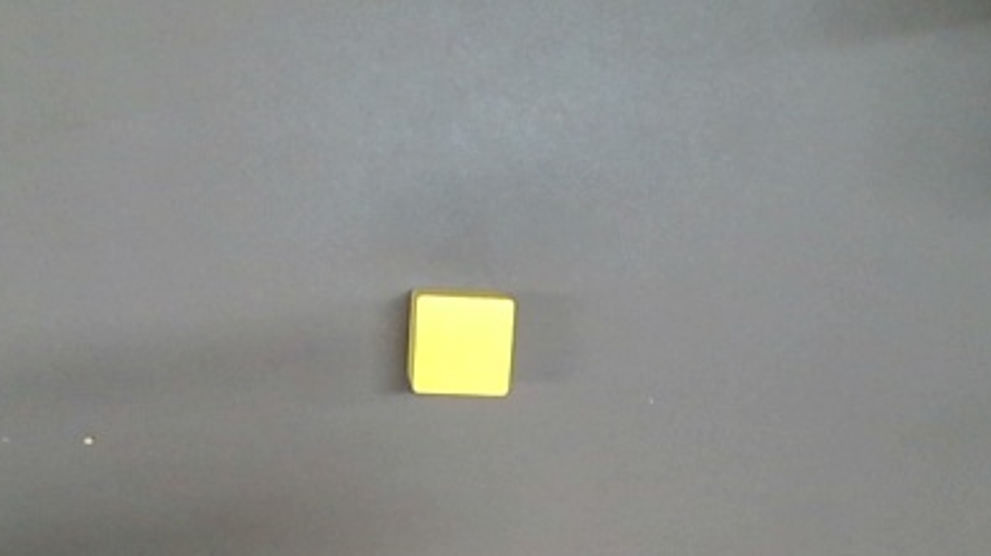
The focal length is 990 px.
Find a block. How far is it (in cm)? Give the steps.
Pixel: (461, 344)
Opposite edges: (407, 344), (514, 344)
Apparent size = 514 − 407 = 107 px
True size ≈ 5.4 cm
Distance from the camera = focal length × true size ÷ apparent size = 990 × 5.4 ÷ 107 = 50.0 cm
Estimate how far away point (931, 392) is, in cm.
56.2
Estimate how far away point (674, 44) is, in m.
0.515
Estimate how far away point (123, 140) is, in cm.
51.0
